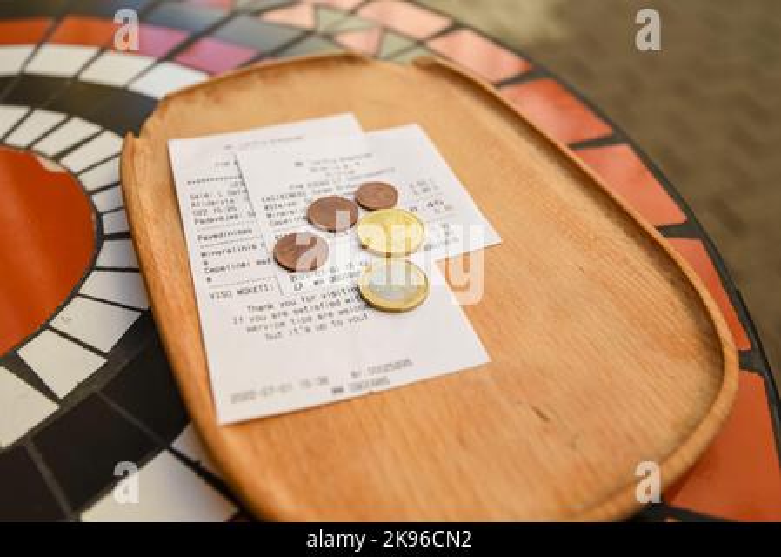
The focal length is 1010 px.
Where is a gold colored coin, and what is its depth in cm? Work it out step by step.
Position in the image: (393, 286)
Endpoints: (359, 282), (427, 288)
Size in pixels = √((427 - 359)² + (288 - 282)²) = 68 px
Physical size ≈ 2.3 cm
Depth = focal length · physical size / size in pixels = 1010 · 2.3 / 68 = 34.2 cm
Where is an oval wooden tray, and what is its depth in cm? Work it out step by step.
Position in the image: (534, 321)
Endpoints: (122, 159), (707, 441)
Size in pixels = √((707 - 122)² + (441 - 159)²) = 649 px
Physical size ≈ 20.8 cm
Depth = focal length · physical size / size in pixels = 1010 · 20.8 / 649 = 32.4 cm
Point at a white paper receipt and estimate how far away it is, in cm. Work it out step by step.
Position in the image: (308, 314)
Endpoints: (176, 140), (378, 387)
Size in pixels = √((378 - 176)² + (387 - 140)²) = 319 px
Physical size ≈ 10.4 cm
Depth = focal length · physical size / size in pixels = 1010 · 10.4 / 319 = 32.9 cm
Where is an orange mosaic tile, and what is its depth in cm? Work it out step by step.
Position in the image: (634, 183)
Endpoints: (588, 148), (682, 221)
Size in pixels = √((682 - 588)² + (221 - 148)²) = 119 px
Physical size ≈ 4.8 cm
Depth = focal length · physical size / size in pixels = 1010 · 4.8 / 119 = 40.7 cm
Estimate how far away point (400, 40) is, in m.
0.488
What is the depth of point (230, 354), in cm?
31.8
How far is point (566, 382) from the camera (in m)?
0.318
